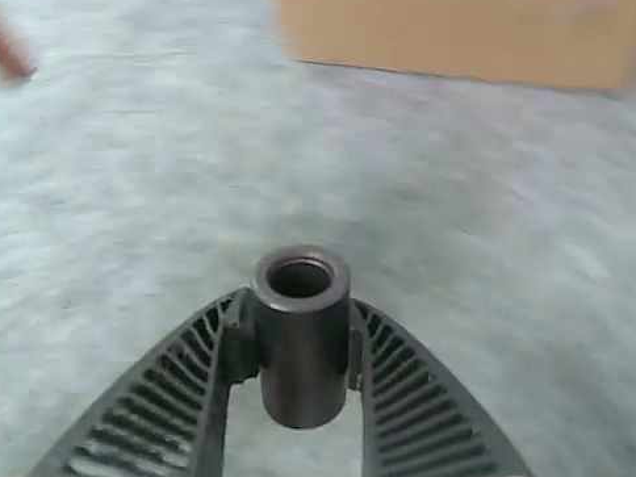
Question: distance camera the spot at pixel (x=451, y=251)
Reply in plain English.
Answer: Along the camera's viewing axis, the spot at pixel (x=451, y=251) is 27.8 centimeters out.

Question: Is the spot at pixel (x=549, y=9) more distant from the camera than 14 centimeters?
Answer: Yes

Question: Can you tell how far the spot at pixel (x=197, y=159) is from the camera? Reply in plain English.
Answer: The camera depth at the spot at pixel (x=197, y=159) is 33.0 centimeters.

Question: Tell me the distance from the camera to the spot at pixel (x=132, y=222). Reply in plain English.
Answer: The distance between the camera and the spot at pixel (x=132, y=222) comes out to 31.6 centimeters.

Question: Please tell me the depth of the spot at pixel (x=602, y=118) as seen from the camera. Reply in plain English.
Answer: Seen from the camera, the spot at pixel (x=602, y=118) lies at a depth of 30.0 centimeters.

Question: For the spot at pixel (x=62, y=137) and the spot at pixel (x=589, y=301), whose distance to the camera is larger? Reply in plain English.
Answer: Out of the spot at pixel (x=62, y=137) and the spot at pixel (x=589, y=301), the one further from the camera is the spot at pixel (x=62, y=137).

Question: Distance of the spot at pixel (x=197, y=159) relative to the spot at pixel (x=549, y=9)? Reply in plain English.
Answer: Measured point to point, the spot at pixel (x=549, y=9) and the spot at pixel (x=197, y=159) are 19.6 centimeters apart.

